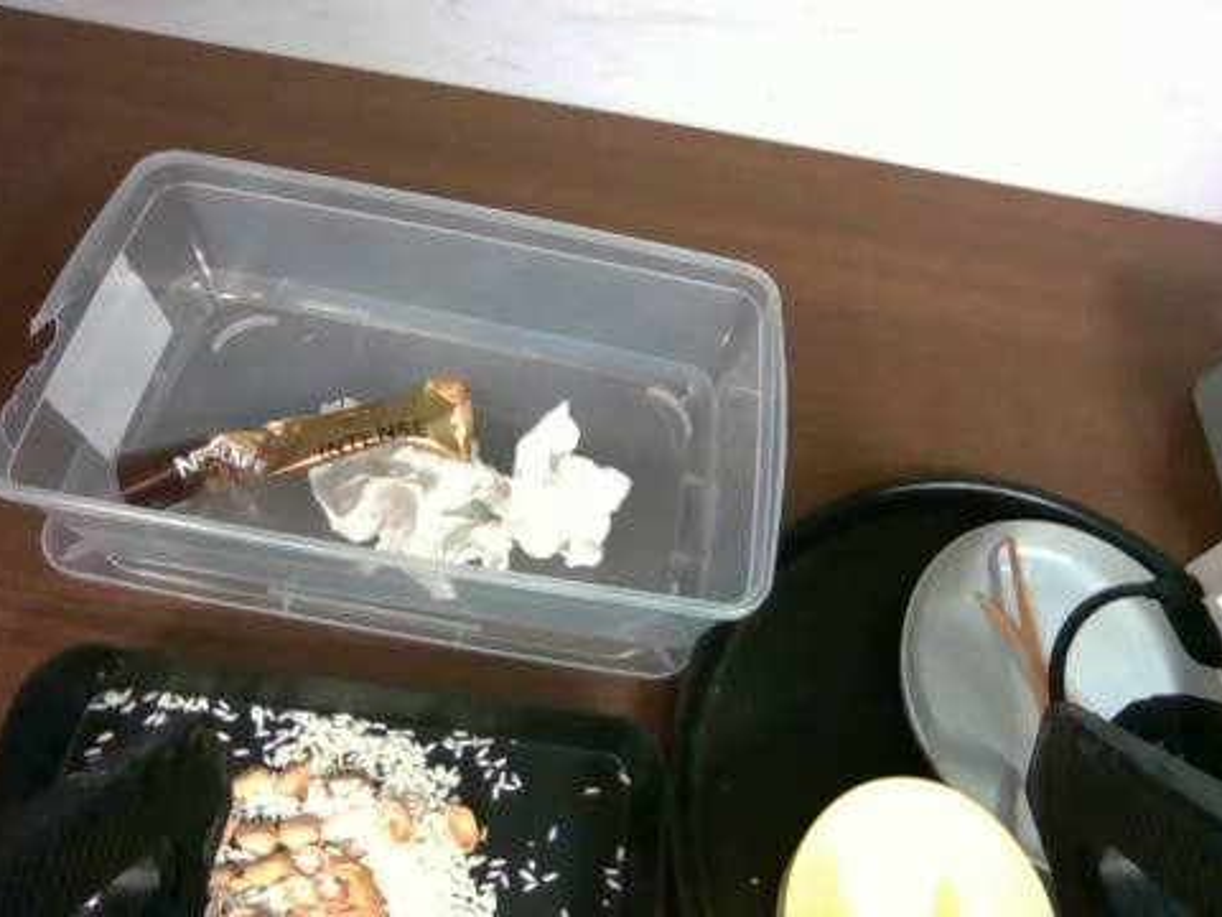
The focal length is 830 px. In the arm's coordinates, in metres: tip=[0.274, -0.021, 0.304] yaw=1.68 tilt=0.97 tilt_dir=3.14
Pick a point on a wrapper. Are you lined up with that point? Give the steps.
Wrapper: at (332, 441)
Going straight down, the gripper lands at: (515, 873)
Error right in the picture ~ -0.105 m
Error up in the picture ~ 0.188 m
Picture right, in the arm's axes = (cos(yaw), sin(yaw)) = (cos(1.68), sin(1.68)) = (-0.109, 0.994)
Picture up, in the arm's axes = (-sin(yaw), cos(yaw)) = (-0.994, -0.109)
Move = error right * picture right + error up * picture up = -0.105 * (-0.109, 0.994) + 0.188 * (-0.994, -0.109) = (-0.175, -0.125) m
Goal = tip + move = (0.274, -0.021) + (-0.175, -0.125) = (0.099, -0.146) m
Length of the move = sqrt((-0.175)**2 + (-0.125)**2) = 0.215 m
Lined up (within 0.02 m)? 0.215 >= 0.02, so no
